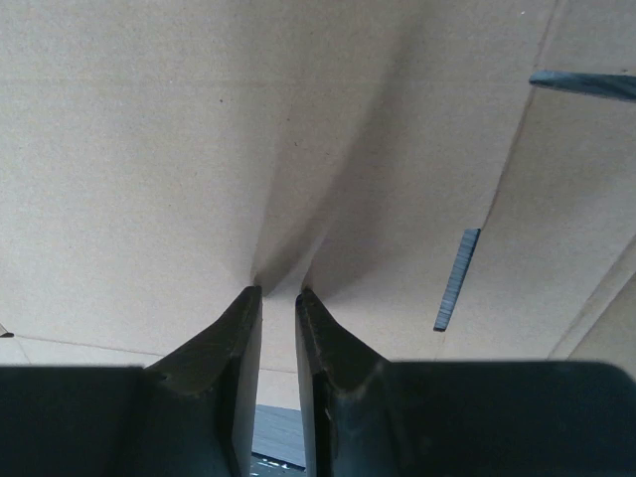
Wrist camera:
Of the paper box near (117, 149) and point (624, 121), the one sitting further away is the paper box near (117, 149).
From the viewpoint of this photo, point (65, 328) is 19 centimeters away.
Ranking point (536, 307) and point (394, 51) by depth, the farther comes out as point (536, 307).
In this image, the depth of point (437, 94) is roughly 9 centimeters.
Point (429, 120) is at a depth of 10 centimeters.
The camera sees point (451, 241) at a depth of 12 centimeters.
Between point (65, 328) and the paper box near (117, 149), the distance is 12 centimeters.
